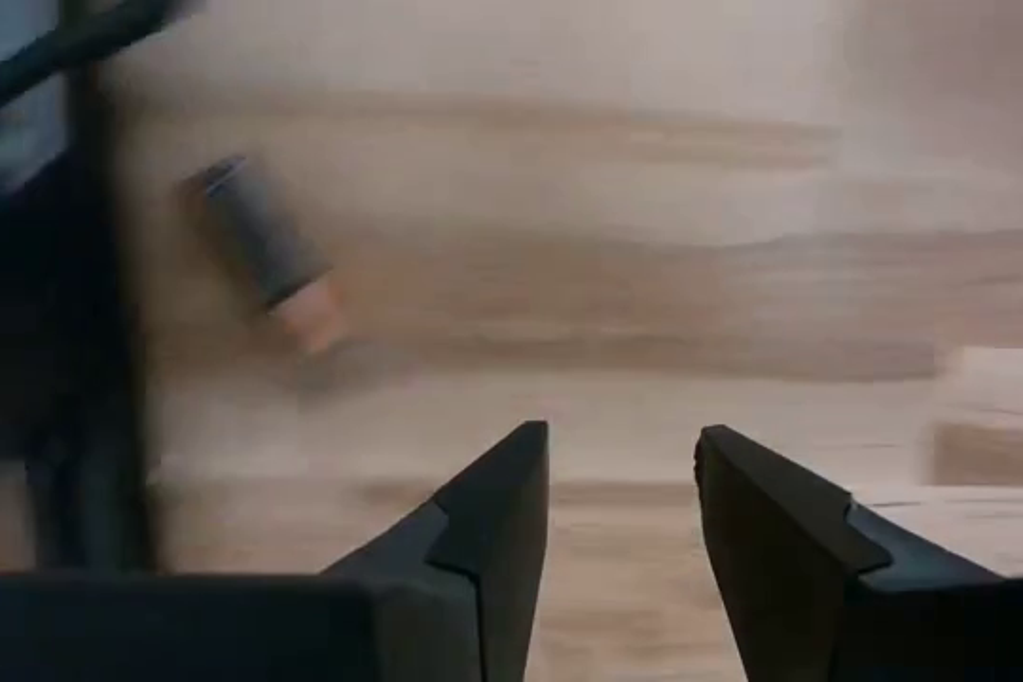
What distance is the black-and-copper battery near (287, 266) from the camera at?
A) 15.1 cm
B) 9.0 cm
A)
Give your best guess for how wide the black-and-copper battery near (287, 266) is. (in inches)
0.6 in
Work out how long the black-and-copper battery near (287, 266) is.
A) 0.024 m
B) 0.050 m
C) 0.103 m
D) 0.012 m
B)
